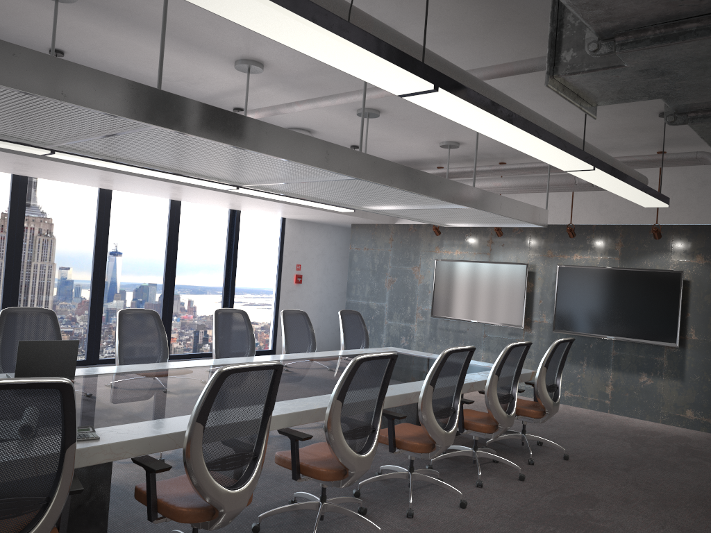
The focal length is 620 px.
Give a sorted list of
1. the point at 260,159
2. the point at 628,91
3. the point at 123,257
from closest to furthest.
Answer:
the point at 628,91, the point at 260,159, the point at 123,257

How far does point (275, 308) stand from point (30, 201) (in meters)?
4.57

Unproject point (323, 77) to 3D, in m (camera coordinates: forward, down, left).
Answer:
(5.52, -1.70, 0.28)

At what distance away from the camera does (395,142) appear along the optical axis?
26.2 ft

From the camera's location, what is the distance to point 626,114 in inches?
236

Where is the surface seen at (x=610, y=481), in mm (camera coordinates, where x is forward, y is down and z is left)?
(5272, 1840, -2185)

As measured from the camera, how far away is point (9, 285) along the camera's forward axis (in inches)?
309

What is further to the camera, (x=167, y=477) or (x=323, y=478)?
(x=167, y=477)

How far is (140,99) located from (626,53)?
2278 millimetres

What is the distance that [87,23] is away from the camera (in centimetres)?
465

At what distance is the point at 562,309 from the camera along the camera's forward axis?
861cm

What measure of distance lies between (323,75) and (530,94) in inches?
74.0

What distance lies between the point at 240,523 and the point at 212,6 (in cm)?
307

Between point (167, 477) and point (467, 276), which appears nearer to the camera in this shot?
point (167, 477)

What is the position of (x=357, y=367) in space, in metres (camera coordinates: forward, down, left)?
(3.49, 0.57, -0.01)

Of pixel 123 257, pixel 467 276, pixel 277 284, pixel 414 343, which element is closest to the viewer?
pixel 123 257

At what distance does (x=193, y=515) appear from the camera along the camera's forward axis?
2867 mm

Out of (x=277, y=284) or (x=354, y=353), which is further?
(x=277, y=284)

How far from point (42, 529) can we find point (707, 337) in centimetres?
759

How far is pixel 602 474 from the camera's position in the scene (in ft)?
17.9

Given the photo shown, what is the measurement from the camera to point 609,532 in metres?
4.13

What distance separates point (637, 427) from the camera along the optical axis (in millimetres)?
7518

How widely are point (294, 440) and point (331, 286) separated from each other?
8746 millimetres
